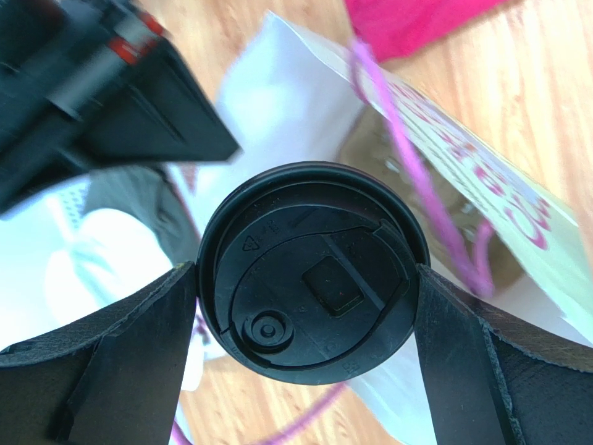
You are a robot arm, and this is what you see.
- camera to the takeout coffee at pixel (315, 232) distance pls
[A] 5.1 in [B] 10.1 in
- A
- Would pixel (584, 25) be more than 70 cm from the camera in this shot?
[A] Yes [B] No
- B
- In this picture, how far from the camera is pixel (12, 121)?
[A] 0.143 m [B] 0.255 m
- A
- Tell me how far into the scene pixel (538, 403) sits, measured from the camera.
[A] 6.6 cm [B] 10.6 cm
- A
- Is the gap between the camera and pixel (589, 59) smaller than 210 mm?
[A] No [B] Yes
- A
